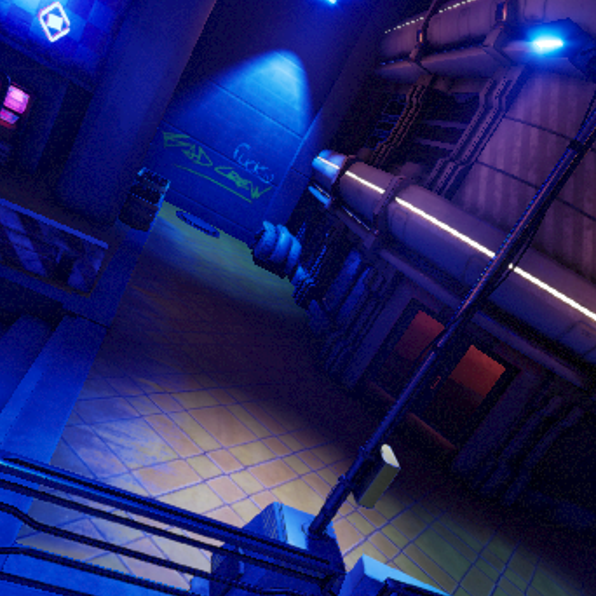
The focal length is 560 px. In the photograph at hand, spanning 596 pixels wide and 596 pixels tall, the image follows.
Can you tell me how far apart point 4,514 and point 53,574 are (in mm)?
737

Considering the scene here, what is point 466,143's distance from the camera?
12.7 m

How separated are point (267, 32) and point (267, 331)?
39.5ft

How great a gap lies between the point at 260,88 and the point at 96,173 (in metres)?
8.92

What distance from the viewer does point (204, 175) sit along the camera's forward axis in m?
21.7

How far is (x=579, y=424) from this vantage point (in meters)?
11.7

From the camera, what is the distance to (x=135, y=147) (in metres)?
14.2

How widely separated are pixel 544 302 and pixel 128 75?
10.5 meters

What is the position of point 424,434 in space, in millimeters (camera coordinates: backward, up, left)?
(-12105, -3095, -2828)

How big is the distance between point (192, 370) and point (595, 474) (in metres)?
9.41

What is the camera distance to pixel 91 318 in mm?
9226

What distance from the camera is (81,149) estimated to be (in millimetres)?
14081

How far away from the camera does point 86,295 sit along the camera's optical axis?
33.3 feet

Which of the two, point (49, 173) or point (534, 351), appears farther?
point (49, 173)

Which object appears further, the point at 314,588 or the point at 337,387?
the point at 337,387

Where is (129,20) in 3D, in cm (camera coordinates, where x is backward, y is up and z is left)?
(-1363, 622, 381)

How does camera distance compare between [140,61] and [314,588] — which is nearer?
[314,588]

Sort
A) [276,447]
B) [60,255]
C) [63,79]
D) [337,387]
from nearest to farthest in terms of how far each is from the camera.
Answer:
[276,447], [60,255], [337,387], [63,79]

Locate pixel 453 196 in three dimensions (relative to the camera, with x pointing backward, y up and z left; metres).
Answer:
(-12.22, 2.12, -3.36)

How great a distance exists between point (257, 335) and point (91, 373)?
18.5 ft

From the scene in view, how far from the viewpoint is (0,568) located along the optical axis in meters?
4.32

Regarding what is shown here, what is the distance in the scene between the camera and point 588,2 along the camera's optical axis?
32.8 feet

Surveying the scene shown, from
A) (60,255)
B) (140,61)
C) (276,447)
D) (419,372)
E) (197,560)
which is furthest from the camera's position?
(140,61)
